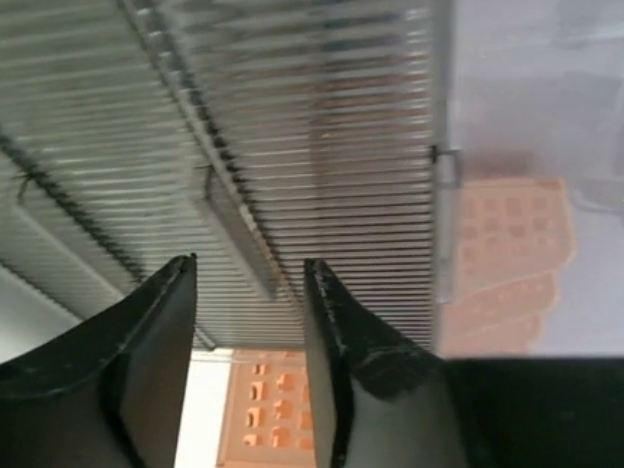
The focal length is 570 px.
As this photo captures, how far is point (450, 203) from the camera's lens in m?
0.138

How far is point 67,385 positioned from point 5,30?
74mm

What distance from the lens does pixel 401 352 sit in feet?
0.282

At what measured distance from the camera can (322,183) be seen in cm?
13.8

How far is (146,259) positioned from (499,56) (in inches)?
13.45

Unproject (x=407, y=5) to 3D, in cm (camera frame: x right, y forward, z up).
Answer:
(1.6, 9.2, 3.8)

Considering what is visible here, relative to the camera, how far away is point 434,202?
13.9cm

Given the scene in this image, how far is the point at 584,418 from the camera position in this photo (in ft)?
0.111

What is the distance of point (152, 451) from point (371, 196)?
2.99 inches

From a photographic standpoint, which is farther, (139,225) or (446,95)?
(139,225)

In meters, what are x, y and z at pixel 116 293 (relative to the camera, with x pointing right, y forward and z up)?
(-0.070, 0.198, -0.021)

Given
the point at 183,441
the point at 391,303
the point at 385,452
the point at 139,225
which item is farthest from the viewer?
the point at 183,441

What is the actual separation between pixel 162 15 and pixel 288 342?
175 mm

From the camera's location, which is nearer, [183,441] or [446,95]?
[446,95]

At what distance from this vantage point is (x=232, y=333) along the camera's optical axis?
243mm

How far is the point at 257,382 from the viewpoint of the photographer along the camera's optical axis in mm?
462

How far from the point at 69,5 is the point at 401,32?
0.059 m

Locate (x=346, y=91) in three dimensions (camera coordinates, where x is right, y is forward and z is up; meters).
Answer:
(0.007, 0.110, 0.028)

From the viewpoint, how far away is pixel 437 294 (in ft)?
0.615

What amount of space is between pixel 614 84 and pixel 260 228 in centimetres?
39.9

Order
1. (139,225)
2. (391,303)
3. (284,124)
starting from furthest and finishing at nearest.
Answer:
(391,303)
(139,225)
(284,124)

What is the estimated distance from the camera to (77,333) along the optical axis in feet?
0.303

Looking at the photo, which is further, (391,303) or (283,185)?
(391,303)
